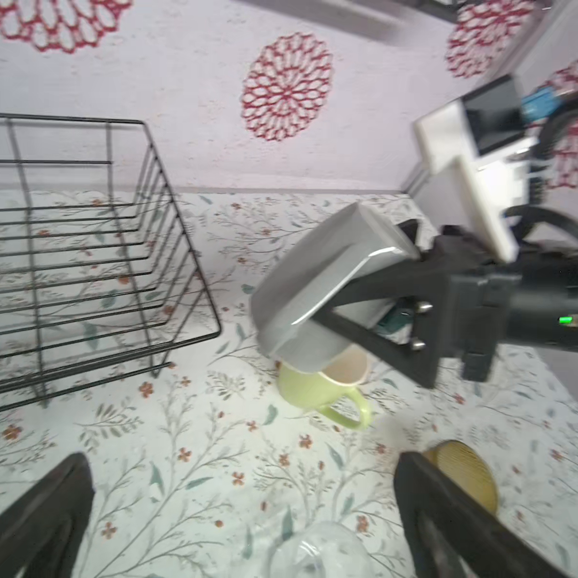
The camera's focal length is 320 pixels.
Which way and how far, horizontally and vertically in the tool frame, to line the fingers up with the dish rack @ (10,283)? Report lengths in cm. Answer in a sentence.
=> The alignment correction needed for the dish rack @ (10,283) in the gripper frame is 28.3 centimetres left and 8.7 centimetres down.
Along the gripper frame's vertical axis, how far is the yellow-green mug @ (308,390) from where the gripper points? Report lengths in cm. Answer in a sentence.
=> The up/down move of the end effector in its own frame that lines it up with the yellow-green mug @ (308,390) is 17.3 centimetres down.
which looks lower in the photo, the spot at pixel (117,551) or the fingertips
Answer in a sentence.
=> In the photo, the spot at pixel (117,551) appears lower than the fingertips.
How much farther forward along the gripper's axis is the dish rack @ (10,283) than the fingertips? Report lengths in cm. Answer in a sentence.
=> The axial distance from the jaws to the dish rack @ (10,283) is 29.6 centimetres.
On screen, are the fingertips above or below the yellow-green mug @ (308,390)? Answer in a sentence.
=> The fingertips appear below the yellow-green mug @ (308,390) in the picture.
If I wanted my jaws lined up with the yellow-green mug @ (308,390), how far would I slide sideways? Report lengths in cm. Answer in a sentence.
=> Taken left-right from the claw, the yellow-green mug @ (308,390) is located 7.2 centimetres right.
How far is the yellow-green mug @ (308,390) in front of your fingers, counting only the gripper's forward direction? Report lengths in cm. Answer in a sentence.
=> Moving straight along its axis, the tool tip reaches the level of the yellow-green mug @ (308,390) after 21.3 centimetres.
